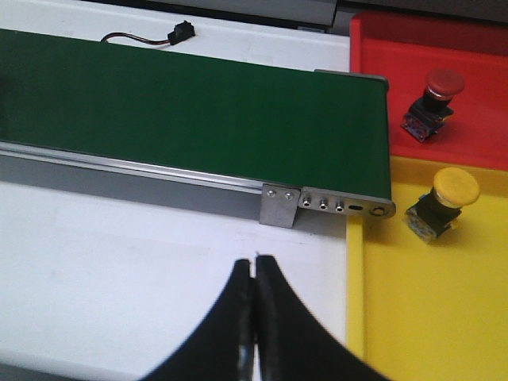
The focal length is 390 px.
Check whether the red-capped button located at (445, 82) measures more than 2 cm from side to side. Reply YES or NO.
Answer:
YES
Let me know the depth of the yellow tray located at (427, 303). Give it in cm. No need to be exact. Tell me briefly.
Answer:
The yellow tray located at (427, 303) sits 35 cm from the camera.
At what distance from the camera does the red tray located at (395, 47) appear? Give it in cm. No need to be exact. Tell me briefly.
Answer:
From the lens, the red tray located at (395, 47) is about 55 cm away.
